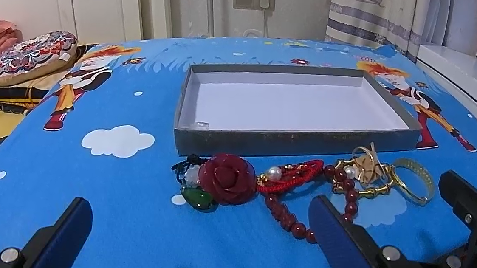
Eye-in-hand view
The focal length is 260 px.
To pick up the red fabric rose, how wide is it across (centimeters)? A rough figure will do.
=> 5 cm, roughly.
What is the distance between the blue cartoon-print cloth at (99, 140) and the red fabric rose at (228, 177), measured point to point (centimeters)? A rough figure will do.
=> About 17 cm, straight-line.
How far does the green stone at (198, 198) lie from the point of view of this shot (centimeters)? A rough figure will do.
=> Depth: 21 cm.
